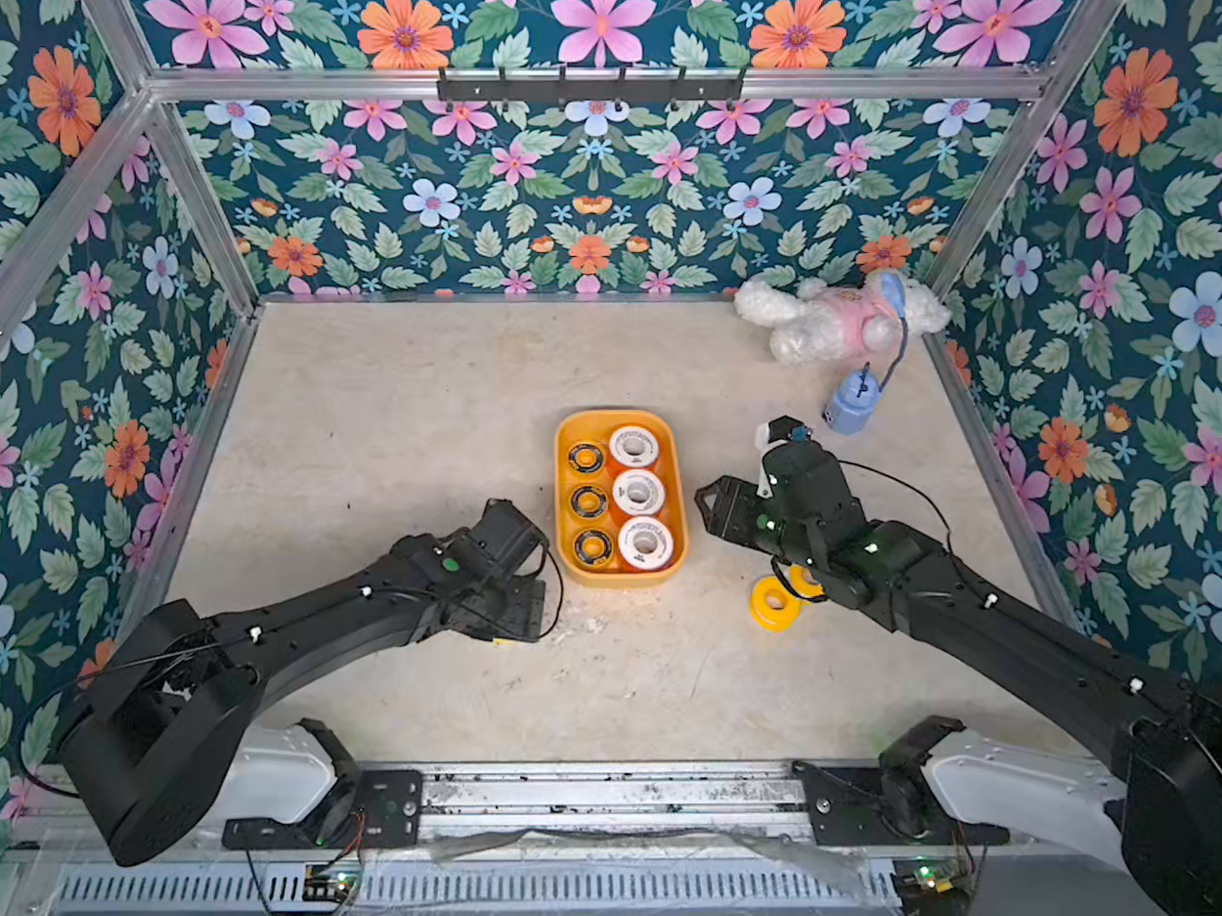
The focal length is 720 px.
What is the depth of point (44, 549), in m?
0.810
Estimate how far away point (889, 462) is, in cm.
103.1
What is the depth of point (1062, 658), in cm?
48.1
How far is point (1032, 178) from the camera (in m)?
1.012
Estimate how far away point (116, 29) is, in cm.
87.8
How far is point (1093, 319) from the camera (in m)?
0.901
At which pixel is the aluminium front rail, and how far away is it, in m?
(469, 809), 0.766 m
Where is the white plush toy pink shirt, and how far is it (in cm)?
(809, 322), 105.7 cm
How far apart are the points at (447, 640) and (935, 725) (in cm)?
52.5
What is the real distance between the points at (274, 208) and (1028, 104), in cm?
109.1
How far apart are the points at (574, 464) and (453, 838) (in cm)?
45.5
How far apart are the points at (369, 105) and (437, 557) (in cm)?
65.7
